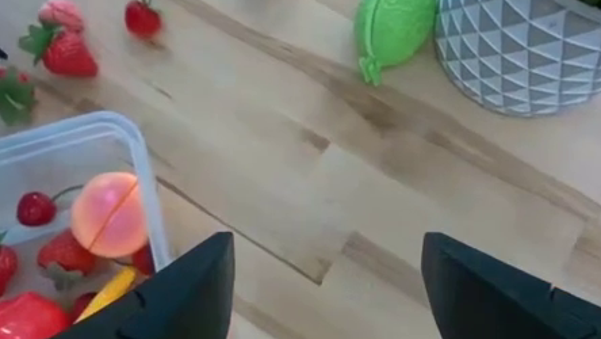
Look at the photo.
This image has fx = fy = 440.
Q1. To bring the orange round fruit seen at (108,217) within the gripper's grasp, should the gripper travel toward the camera image's right side?
A1. no

Q2. Suppose the frame gets spun around a half turn. Would the green fruit seen at (395,15) then be to the left or right of the red fruit seen at (25,319)?
A2. left

Q3. Hauling the green fruit seen at (395,15) over to the red fruit seen at (25,319), which side of the green fruit seen at (395,15) is the leading side, left or right?
A3. left

Q4. In a y-up frame laid over the photo, is the y component of the offset vector from the orange round fruit seen at (108,217) toward the green fruit seen at (395,15) negative or positive?
A4. positive

